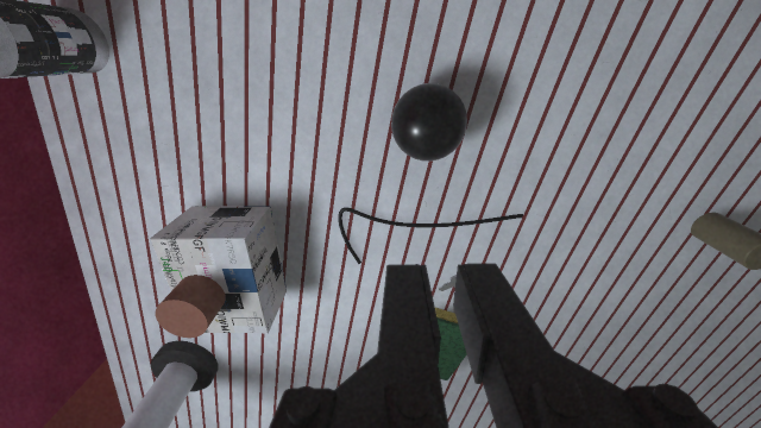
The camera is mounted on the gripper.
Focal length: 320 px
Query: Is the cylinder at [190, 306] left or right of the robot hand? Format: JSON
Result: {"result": "left"}
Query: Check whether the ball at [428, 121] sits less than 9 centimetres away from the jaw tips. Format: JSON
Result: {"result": false}
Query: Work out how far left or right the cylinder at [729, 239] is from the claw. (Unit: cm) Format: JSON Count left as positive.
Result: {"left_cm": -33.4}
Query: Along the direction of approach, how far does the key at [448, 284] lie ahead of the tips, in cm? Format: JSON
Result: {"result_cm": 25.6}
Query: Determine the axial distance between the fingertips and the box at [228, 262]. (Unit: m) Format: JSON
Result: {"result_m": 0.193}
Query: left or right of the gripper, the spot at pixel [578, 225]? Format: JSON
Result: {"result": "right"}
